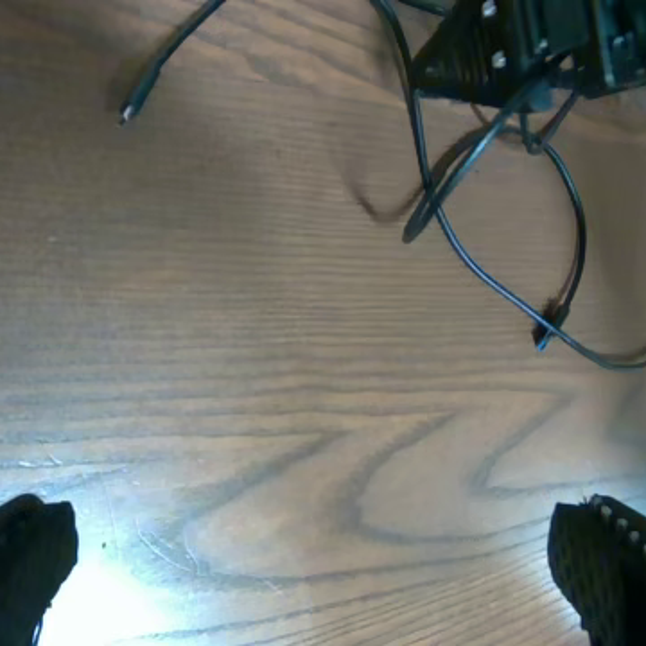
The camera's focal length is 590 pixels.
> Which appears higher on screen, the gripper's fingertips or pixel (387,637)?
The gripper's fingertips.
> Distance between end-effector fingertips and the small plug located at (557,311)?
35.4 centimetres.
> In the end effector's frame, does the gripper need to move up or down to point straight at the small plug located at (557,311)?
Down.
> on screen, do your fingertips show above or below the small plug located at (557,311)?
Below.
